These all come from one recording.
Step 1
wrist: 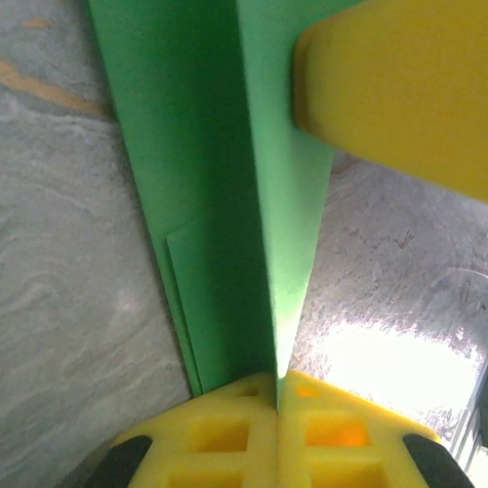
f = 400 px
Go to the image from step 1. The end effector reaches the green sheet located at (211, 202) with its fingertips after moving 0.011 m to the left, 0.047 m up and 0.001 m back.
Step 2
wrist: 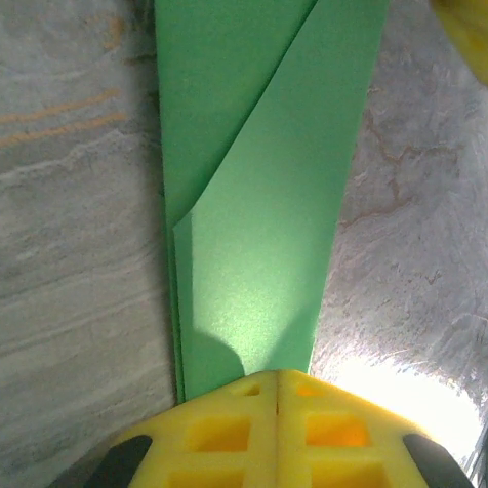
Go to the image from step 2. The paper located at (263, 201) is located 0.044 m from the end effector's fingertips.
